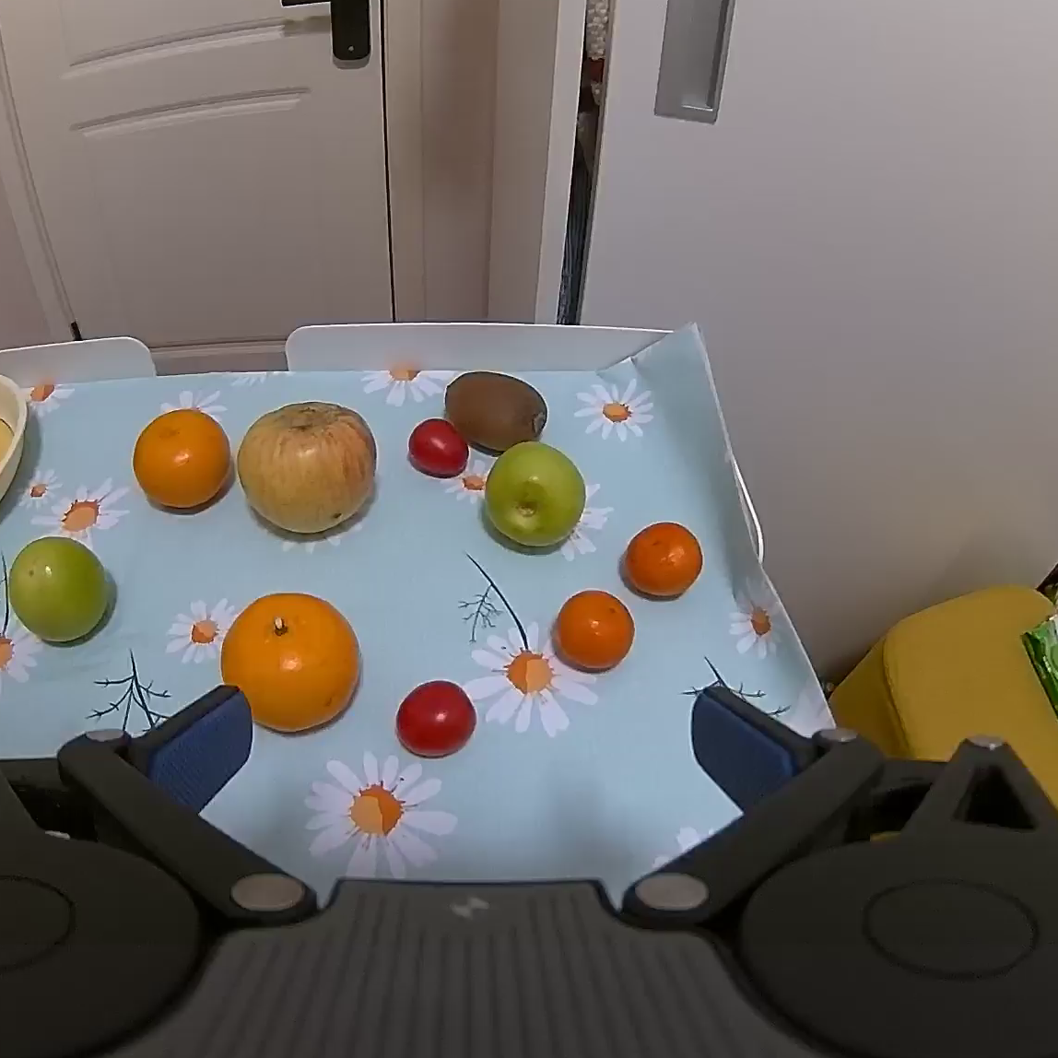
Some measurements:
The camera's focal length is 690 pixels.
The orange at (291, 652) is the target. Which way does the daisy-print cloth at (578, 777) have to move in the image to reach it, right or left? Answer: left
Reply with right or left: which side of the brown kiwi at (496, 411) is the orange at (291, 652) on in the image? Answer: left
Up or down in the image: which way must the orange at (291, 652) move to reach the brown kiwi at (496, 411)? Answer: up
